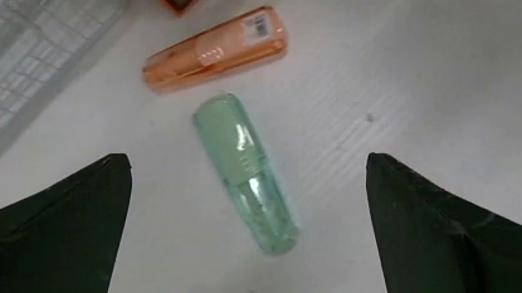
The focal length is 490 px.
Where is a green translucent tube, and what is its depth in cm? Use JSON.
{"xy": [228, 135], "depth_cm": 25.9}
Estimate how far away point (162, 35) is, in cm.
29.7
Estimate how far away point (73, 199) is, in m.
0.107
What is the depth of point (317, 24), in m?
0.271
